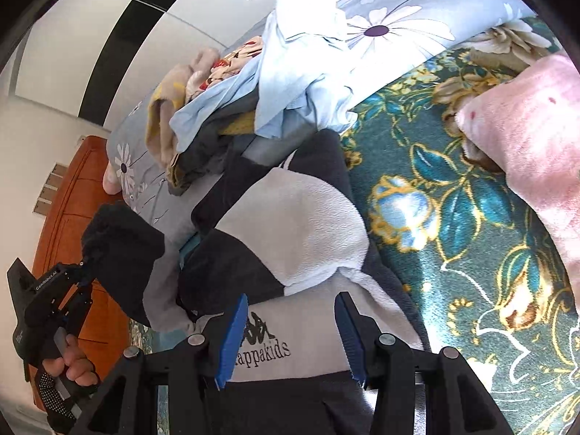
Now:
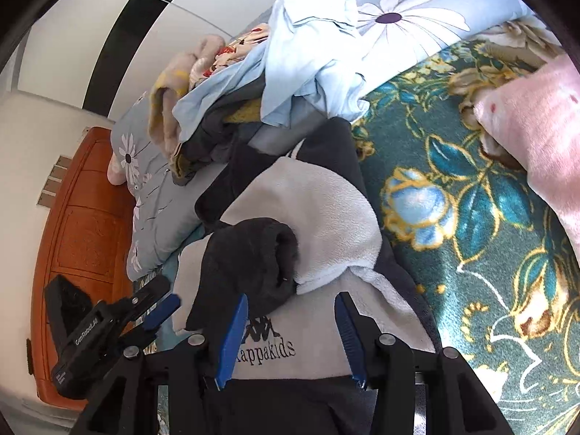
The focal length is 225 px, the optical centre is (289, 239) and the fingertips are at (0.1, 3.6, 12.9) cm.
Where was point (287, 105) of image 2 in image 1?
[279, 118]
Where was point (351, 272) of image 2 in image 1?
[340, 273]
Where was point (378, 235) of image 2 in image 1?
[366, 239]
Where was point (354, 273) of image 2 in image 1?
[342, 274]
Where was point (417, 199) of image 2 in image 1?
[402, 205]
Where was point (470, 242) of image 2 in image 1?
[453, 242]
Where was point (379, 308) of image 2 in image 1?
[368, 307]
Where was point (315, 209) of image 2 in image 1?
[306, 215]
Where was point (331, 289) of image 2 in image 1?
[322, 289]
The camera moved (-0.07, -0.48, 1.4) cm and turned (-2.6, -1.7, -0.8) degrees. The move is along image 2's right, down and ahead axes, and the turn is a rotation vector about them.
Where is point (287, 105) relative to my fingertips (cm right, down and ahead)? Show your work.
In image 1: (279, 118)
Lens distortion: too large to triangulate
Estimated depth ≈ 25.6 cm
Right of the camera ≈ -0.3 cm
Down from the camera ≈ -17.5 cm
From the fingertips = (right, down, depth) − fingertips = (-0.3, -17.5, 25.6) − (0.1, 3.6, 12.9) = (-0.4, -21.1, 12.7) cm
Is that point where the fingertips would close? no
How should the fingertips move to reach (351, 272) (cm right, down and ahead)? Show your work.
In image 1: (340, 273)
Lens distortion: small
Corrected for the turn = (340, 273) rotated by (2.6, 1.7, 0.8) degrees = (346, 264)
Disparity in y = 264 − 272 = -8 px, too small to triangulate
Estimated depth ≈ 19.0 cm
Right of the camera ≈ 5.5 cm
Down from the camera ≈ 2.9 cm
From the fingertips = (right, down, depth) − fingertips = (5.5, 2.9, 19.0) − (0.1, 3.6, 12.9) = (5.4, -0.7, 6.1) cm
Is that point where the fingertips would close? no
